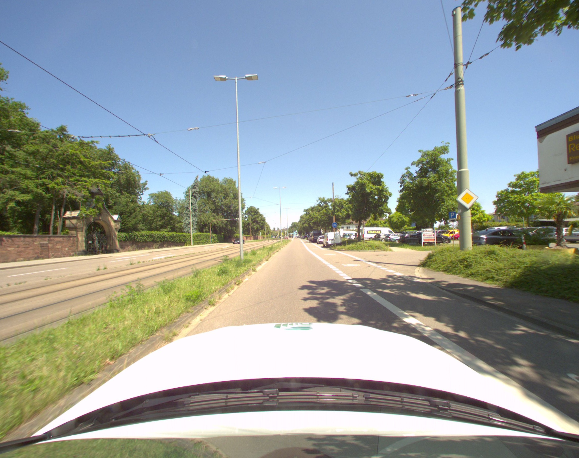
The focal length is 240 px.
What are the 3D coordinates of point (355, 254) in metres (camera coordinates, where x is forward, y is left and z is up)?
(18.07, -5.10, -1.93)

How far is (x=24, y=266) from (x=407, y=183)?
30841mm

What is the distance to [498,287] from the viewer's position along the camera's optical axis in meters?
6.21

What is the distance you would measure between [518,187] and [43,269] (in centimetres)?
5037

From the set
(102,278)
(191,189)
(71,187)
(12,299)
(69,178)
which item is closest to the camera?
(12,299)

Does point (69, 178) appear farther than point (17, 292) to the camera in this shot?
Yes

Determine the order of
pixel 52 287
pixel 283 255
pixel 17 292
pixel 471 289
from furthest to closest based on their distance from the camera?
pixel 283 255 → pixel 52 287 → pixel 17 292 → pixel 471 289

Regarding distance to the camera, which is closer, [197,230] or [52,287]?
[52,287]

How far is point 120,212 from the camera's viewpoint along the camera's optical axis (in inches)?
1074

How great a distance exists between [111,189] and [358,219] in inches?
1173

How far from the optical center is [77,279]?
10075 mm

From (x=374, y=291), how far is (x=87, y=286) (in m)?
9.69

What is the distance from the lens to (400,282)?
7.69 meters

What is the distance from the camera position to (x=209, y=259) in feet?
57.1

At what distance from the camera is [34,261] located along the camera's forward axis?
55.5ft

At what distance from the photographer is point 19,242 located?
17.4 m

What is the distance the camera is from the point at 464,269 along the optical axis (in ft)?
26.9

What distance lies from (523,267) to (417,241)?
69.4ft

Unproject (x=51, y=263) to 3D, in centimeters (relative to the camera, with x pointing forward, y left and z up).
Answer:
(1636, 1639, -232)

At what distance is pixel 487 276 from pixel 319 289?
16.5 feet

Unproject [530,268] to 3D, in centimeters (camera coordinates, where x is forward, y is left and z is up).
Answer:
(609, -626, -102)

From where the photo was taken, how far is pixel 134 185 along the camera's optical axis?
1220 inches

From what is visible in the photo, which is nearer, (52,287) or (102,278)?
(52,287)
